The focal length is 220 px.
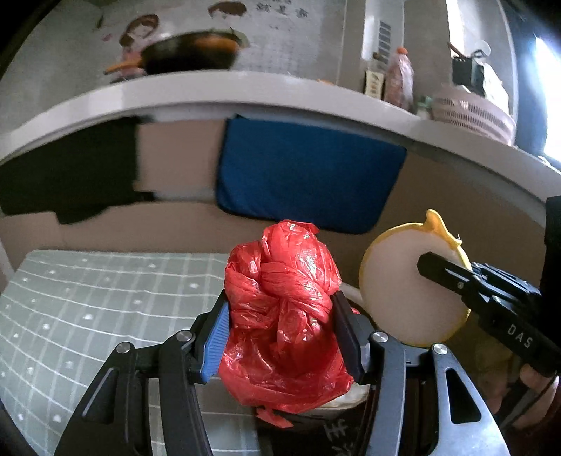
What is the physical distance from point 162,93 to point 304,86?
226 mm

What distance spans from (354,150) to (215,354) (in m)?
0.403

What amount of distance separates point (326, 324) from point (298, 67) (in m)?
0.964

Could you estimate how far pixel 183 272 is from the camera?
14.66 inches

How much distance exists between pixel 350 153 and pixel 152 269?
443 mm

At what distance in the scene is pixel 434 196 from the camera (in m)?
0.355

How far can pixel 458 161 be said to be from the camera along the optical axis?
0.290 m

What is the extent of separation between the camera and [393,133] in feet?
1.227

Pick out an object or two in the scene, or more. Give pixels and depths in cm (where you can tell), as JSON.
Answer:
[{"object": "green gridded mat", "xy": [88, 316]}, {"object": "pink basket", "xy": [470, 116]}, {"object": "lid", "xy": [403, 291]}, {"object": "black wok", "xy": [193, 53]}, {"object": "knotted red plastic bag", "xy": [281, 316], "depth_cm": 9.5}, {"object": "black cloth", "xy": [67, 175]}]

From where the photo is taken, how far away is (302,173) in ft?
1.251

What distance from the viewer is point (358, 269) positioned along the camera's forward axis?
54.8 centimetres

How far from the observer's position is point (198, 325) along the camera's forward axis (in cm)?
8.3

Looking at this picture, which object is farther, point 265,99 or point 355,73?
point 355,73

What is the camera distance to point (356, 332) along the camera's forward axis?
77 mm

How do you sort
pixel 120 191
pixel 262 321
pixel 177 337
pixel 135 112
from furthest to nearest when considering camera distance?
pixel 120 191, pixel 135 112, pixel 262 321, pixel 177 337

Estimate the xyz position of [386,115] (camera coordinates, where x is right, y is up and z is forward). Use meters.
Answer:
(0.197, 0.228, 0.322)

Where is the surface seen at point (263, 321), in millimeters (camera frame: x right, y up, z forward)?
(-9, -40, 97)

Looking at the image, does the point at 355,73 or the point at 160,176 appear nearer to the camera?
the point at 160,176
